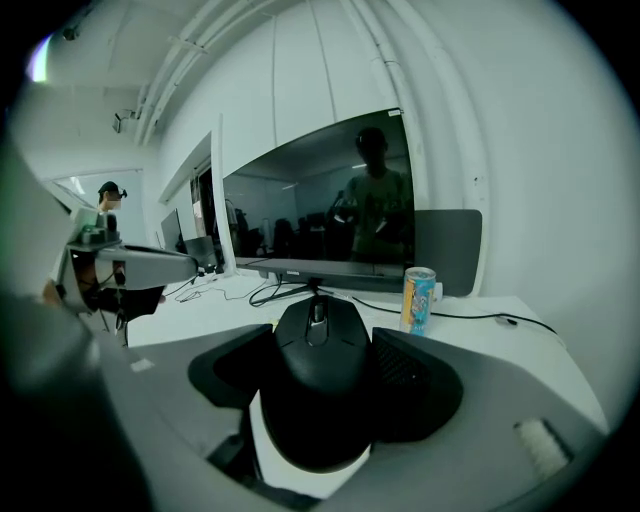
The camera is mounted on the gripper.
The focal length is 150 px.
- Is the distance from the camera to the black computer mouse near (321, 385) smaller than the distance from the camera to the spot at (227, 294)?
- yes
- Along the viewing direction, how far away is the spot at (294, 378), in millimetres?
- roughly 69 millimetres
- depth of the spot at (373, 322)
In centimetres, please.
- roughly 33.1 centimetres
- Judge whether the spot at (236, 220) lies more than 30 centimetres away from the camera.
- yes
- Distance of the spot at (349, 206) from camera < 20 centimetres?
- no
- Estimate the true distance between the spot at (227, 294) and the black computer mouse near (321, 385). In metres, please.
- roughly 0.646 metres
